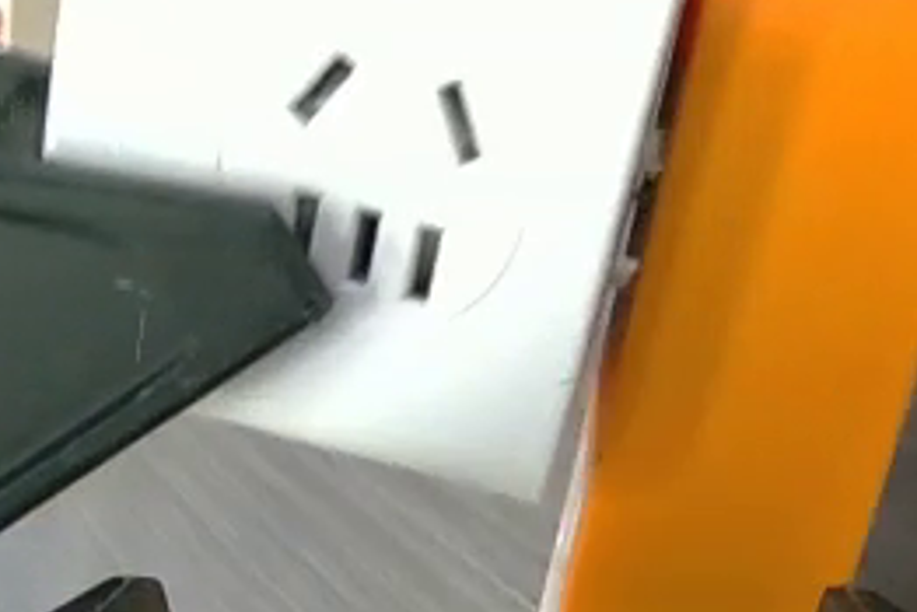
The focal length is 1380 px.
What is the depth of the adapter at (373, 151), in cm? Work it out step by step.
Actual size ≈ 5.8 cm
Opposite edges: (53, 72), (627, 215)
Apparent size = √((627 - 53)² + (215 - 72)²) = 592 px
Distance = focal length · actual size / apparent size = 1380 · 5.8 / 592 = 13.5 cm
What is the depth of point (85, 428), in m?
0.14
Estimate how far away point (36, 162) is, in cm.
13.3
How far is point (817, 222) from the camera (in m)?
0.14
